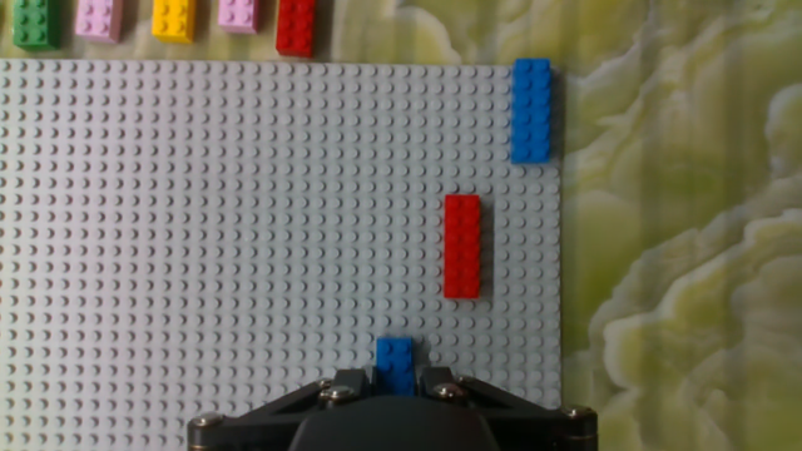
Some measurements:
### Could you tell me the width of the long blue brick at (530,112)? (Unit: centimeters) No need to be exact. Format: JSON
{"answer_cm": 2}

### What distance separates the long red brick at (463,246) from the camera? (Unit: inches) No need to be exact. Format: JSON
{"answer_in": 10}

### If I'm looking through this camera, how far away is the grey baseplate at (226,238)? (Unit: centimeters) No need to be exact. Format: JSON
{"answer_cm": 27}

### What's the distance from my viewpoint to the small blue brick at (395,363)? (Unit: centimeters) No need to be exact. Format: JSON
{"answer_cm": 25}

